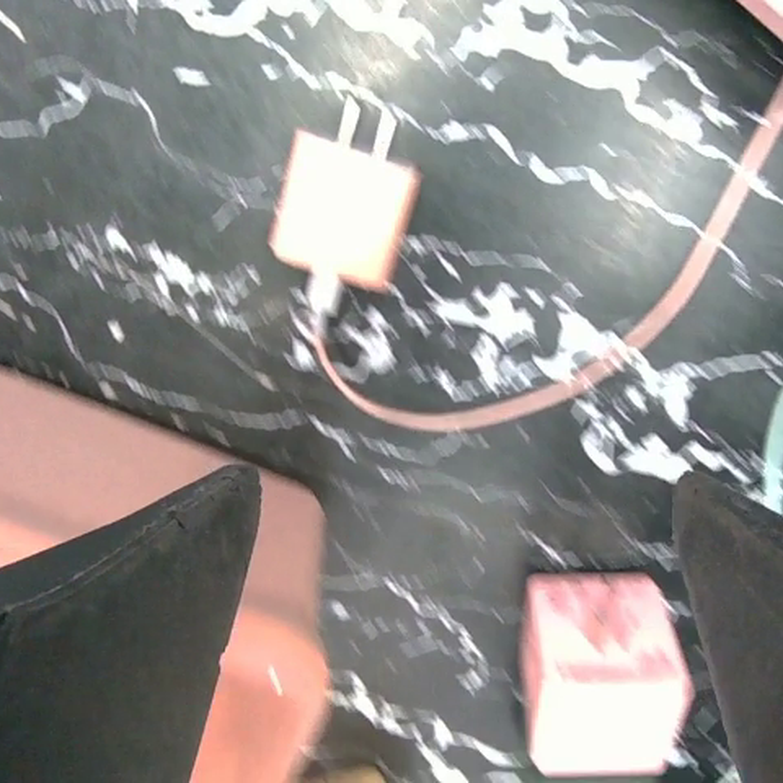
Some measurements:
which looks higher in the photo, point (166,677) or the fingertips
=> The fingertips are higher in the photo.
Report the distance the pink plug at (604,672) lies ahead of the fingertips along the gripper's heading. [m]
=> The pink plug at (604,672) is 0.015 m ahead.
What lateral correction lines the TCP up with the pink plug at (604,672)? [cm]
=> It's 5.6 cm to the right.
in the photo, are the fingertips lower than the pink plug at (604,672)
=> No.
